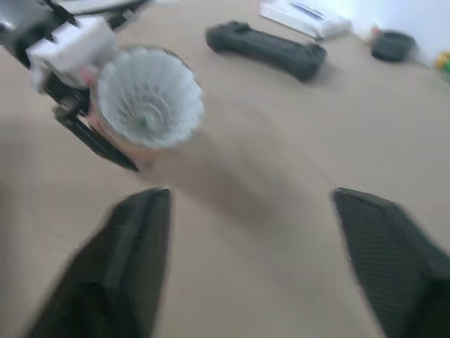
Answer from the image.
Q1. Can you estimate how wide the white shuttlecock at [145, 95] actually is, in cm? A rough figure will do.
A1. 7

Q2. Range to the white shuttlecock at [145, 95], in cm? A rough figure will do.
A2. 20

